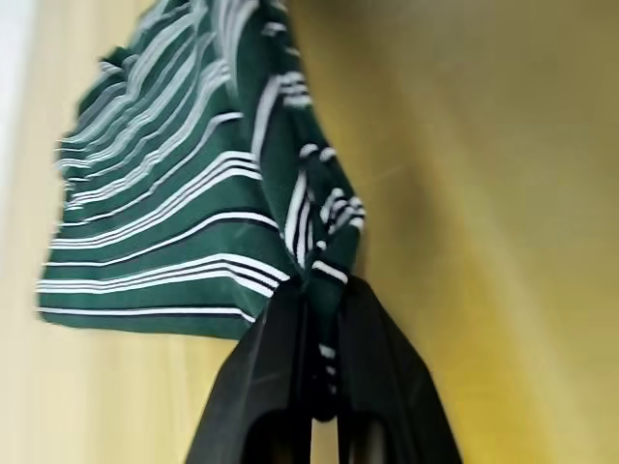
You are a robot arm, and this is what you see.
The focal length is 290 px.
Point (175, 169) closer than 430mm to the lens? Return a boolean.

True

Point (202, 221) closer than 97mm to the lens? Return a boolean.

False

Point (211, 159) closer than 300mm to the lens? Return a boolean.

True

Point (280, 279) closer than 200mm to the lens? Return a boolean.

True

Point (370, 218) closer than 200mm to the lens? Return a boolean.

True

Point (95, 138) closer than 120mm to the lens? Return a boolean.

False

